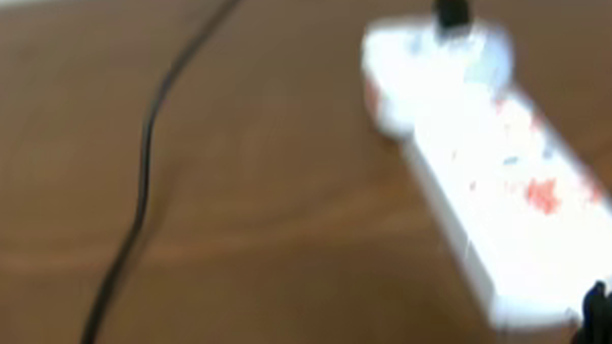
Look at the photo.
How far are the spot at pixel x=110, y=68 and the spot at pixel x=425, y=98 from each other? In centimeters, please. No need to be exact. Around 24cm, point to point.
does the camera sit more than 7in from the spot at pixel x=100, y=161 yep
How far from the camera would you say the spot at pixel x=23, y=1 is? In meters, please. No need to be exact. That's 0.57m.
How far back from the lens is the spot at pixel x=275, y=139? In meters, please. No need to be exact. Estimated at 0.38m.
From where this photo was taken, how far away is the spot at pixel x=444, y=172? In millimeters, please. Roughly 312mm from the viewpoint.
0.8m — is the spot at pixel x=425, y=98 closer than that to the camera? yep
